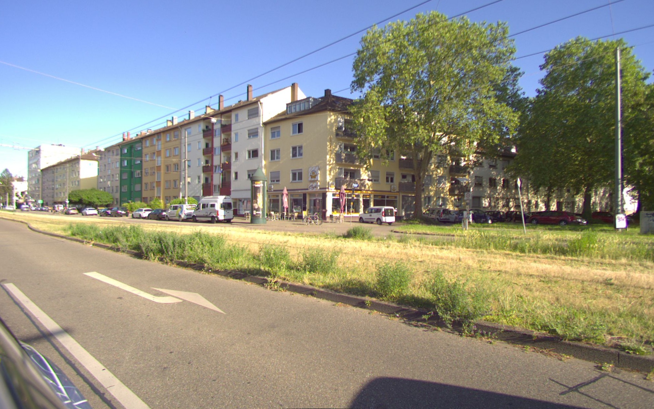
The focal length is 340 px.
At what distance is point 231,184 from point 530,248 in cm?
4381

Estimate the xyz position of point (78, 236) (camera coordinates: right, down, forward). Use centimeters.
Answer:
(-1073, 140, 1500)

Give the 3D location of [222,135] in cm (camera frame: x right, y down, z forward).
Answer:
(-1511, -1007, 5180)

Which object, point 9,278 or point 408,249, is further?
point 408,249

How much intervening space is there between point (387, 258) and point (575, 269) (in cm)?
407

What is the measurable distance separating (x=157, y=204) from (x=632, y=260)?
63.2 metres

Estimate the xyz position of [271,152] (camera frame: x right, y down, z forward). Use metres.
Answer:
(-6.81, -6.67, 46.07)

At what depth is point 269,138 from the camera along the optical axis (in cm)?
4492

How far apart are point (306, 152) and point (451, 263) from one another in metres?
33.5

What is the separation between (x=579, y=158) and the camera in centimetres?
3954

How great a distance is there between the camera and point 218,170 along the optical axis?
177 ft

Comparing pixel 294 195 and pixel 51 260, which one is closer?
pixel 51 260

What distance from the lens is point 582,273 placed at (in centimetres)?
685

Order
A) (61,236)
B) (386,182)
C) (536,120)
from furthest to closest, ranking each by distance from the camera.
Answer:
1. (386,182)
2. (536,120)
3. (61,236)

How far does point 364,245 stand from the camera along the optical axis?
12.3 meters

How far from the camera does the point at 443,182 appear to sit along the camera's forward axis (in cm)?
4854

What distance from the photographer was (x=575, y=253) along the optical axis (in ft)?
31.5

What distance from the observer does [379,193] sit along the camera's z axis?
138ft

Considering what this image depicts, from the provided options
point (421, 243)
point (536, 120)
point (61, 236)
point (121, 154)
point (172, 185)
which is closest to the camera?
point (421, 243)

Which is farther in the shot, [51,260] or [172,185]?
[172,185]

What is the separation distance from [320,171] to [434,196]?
18.1 m

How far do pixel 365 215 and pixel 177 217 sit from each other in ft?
72.8

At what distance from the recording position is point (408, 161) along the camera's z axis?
43755 millimetres
